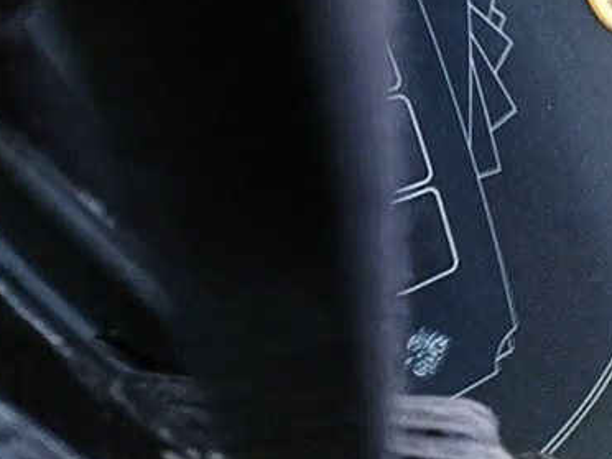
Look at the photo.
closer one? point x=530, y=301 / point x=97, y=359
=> Point x=97, y=359 is in front.
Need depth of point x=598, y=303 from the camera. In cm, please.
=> Maybe 23.6 centimetres.
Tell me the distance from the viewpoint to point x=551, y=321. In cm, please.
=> About 22.7 centimetres from the camera.
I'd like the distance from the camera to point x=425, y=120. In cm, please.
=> Close to 20.2 centimetres.
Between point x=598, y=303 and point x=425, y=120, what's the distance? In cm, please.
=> 12.4 centimetres or so.
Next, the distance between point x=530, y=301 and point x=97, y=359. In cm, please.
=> It's about 21.3 centimetres.
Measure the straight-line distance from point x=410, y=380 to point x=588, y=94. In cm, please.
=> Roughly 15.0 centimetres.
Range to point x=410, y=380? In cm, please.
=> 20.5 centimetres.
